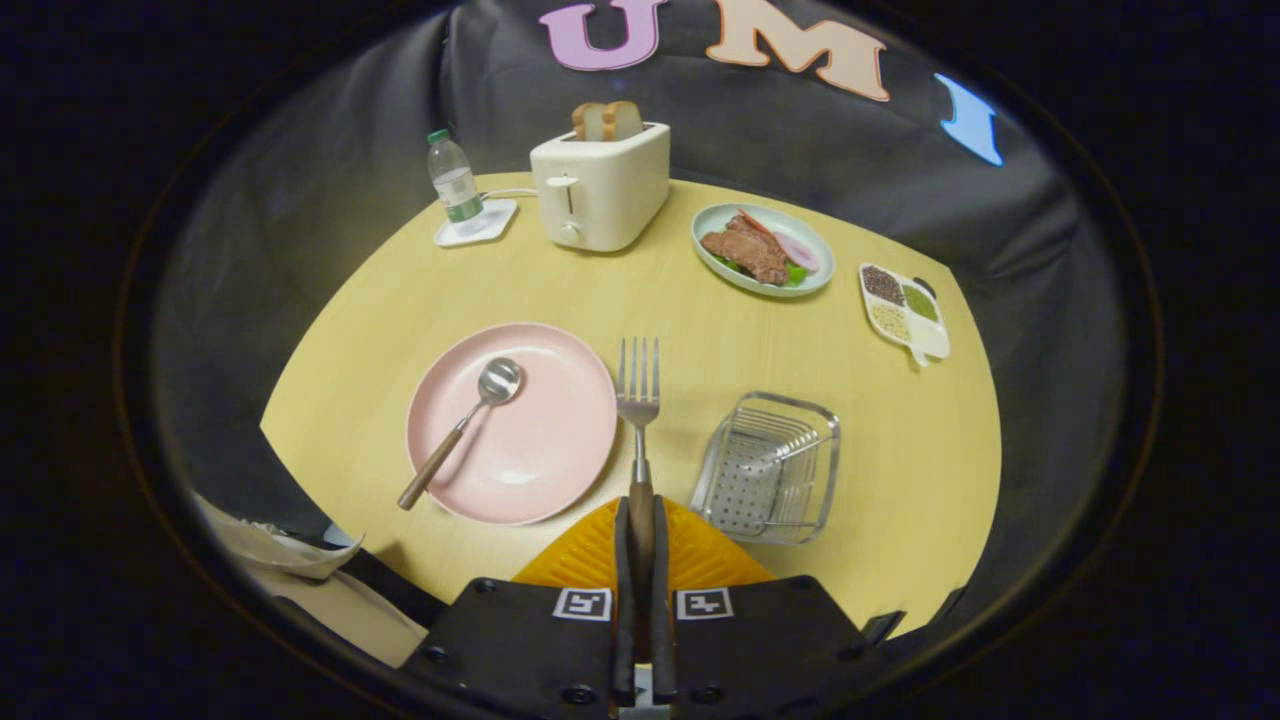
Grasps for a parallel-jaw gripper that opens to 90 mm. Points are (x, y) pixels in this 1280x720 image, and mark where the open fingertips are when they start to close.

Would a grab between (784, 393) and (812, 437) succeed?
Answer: No

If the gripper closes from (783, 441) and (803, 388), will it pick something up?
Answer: Yes

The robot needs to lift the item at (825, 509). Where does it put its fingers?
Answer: [[713, 454], [826, 480]]

